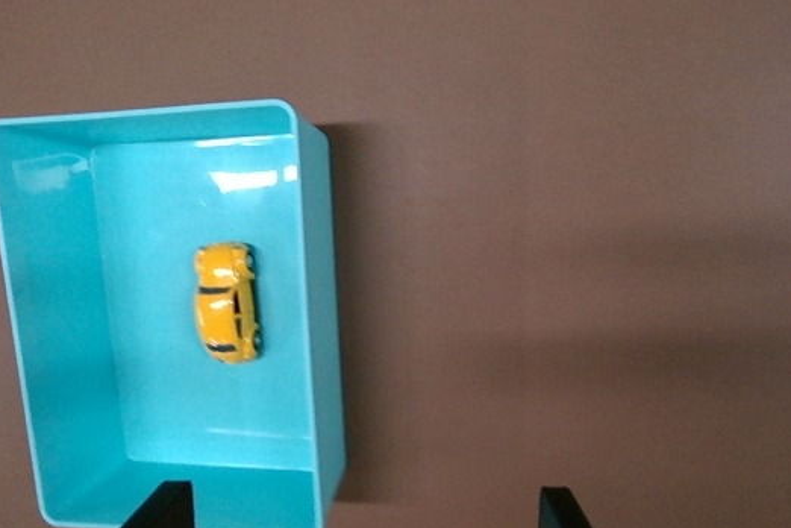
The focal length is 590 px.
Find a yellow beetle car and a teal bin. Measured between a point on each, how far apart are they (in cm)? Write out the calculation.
Yellow beetle car: pixel (226, 320), depth ≈ 49.3 cm
Teal bin: pixel (108, 199), depth ≈ 52.7 cm
Difference across the image ≈ 16.0 cm
Depth difference = 52.7 - 49.3 = 3.4 cm
Straight-line distance = √(difference across the image² + depth difference²) = √(16.0² + 3.4²) = 16.4 cm
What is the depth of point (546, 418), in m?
0.492
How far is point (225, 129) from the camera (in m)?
0.466
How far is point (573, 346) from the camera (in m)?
0.478
